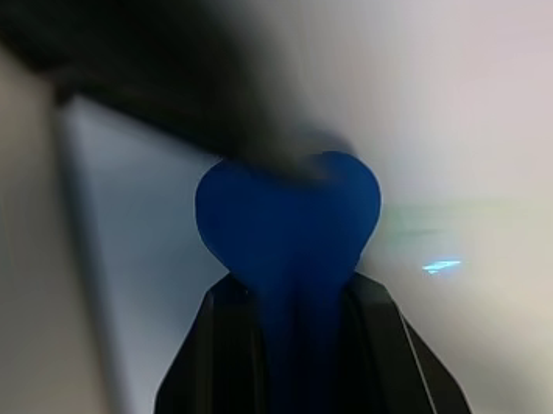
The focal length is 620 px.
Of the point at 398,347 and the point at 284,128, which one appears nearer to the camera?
the point at 398,347

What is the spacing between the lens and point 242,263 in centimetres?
12.0

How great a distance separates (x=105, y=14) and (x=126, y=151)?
4.0cm

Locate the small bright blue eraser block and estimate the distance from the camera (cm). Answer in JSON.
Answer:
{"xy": [287, 229], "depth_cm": 12.0}

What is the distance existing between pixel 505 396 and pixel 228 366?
7.9 centimetres

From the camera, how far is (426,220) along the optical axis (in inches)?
5.38

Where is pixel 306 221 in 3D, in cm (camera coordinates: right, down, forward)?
(0.6, 0.3, 12.0)

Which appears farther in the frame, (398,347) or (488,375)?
(488,375)

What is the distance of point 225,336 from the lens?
101 mm

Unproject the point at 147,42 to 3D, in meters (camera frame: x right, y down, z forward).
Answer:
(-0.027, -0.035, 0.133)

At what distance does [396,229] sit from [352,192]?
2.3 cm

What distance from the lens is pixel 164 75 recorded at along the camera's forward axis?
132 millimetres

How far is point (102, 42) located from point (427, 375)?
0.096 m

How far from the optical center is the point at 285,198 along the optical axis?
0.397ft

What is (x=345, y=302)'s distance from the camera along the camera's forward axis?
115 mm

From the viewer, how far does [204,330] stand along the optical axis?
0.338 feet

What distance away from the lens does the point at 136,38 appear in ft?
0.438
